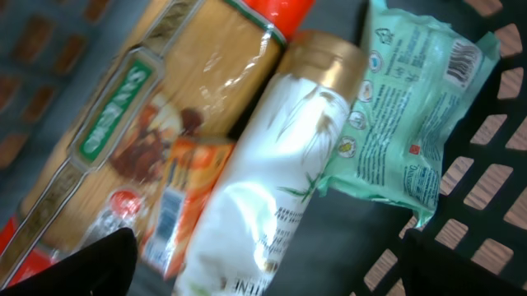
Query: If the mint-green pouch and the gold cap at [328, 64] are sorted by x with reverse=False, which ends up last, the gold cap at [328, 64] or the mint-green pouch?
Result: the mint-green pouch
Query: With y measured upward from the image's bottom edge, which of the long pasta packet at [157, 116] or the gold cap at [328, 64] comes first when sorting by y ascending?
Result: the long pasta packet
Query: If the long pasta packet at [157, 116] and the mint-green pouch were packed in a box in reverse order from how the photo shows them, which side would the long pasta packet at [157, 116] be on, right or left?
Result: right
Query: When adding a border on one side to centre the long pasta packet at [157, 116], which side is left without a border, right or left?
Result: right
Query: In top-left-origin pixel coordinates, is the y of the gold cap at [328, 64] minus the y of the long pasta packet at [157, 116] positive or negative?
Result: negative
